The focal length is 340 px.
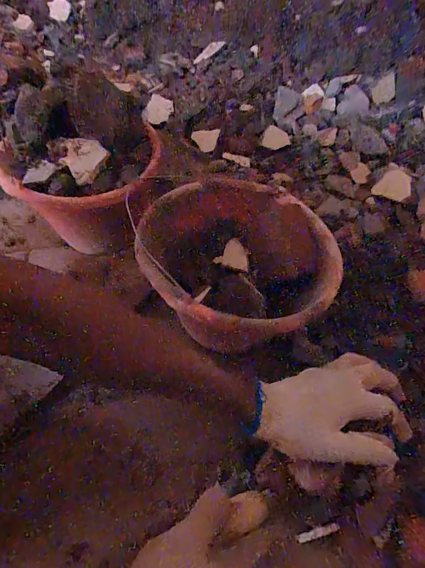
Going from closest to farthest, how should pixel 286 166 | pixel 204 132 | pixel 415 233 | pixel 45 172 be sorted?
pixel 45 172
pixel 415 233
pixel 286 166
pixel 204 132

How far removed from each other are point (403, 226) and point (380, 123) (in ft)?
0.995

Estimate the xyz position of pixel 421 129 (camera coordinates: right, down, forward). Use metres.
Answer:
(0.427, -0.316, 0.699)

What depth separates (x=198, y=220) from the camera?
0.504 metres

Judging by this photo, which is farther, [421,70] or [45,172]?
[421,70]

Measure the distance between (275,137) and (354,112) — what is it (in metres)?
0.187

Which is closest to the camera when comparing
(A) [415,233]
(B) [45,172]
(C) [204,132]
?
(B) [45,172]

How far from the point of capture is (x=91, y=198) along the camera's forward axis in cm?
45.0

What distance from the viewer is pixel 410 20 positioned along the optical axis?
761 millimetres

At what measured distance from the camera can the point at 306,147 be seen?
27.20 inches

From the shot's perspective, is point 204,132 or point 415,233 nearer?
point 415,233

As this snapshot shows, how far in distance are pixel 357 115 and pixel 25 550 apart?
91.2 centimetres

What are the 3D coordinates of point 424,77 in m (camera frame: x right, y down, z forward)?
(0.455, -0.442, 0.733)

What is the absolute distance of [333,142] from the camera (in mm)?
674

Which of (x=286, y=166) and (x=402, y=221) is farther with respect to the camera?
(x=286, y=166)

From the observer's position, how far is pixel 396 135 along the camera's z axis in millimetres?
678

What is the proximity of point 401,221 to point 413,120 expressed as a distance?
1.072 ft

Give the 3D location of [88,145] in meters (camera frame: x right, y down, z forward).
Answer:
(-0.165, -0.184, 0.457)

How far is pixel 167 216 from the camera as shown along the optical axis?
494 millimetres

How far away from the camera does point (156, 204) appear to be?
483mm

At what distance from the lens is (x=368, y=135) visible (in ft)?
2.235

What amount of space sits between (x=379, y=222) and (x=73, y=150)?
46.3cm

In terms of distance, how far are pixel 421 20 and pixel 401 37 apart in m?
0.043
